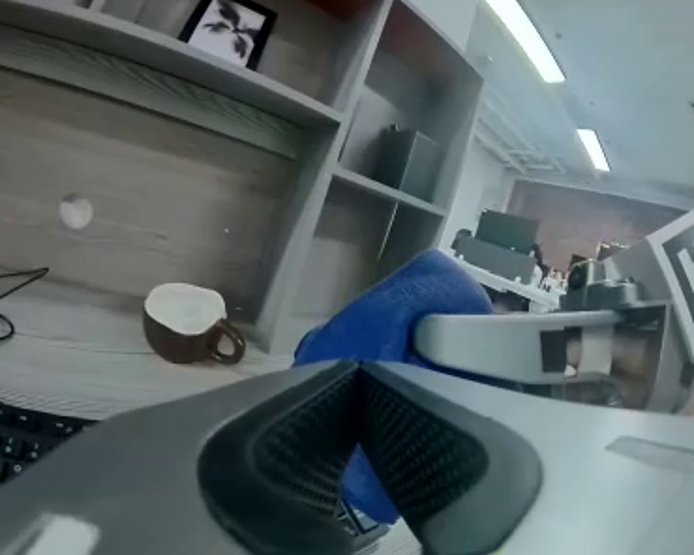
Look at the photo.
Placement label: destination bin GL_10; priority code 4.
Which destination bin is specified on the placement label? GL_10
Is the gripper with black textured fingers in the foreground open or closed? The gripper is closed, with its fingertips meeting.
Need the closer of the spot at pixel (317, 137) and the spot at pixel (507, 293) to the camera. The spot at pixel (317, 137)
What's the distance to the cloth at pixel (385, 306) from the camera position? A rough figure will do. Roughly 159 mm
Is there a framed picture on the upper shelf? Yes, there is.
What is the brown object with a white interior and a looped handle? It is a mug.
